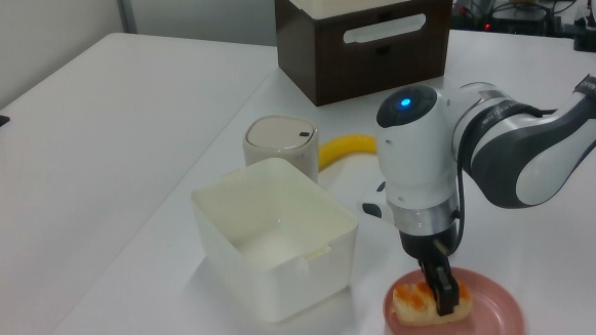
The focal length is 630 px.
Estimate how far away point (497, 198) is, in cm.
67.9
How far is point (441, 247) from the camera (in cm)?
80.9
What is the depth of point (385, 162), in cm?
73.5
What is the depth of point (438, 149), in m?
0.708
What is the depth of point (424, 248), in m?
0.810
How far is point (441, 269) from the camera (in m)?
0.834
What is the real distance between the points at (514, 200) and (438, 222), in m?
0.120
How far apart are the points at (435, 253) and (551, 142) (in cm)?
22.6
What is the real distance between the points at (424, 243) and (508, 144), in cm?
19.3
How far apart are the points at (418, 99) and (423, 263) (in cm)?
25.8
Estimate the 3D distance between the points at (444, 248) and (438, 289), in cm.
5.5
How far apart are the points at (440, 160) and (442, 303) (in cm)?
22.8
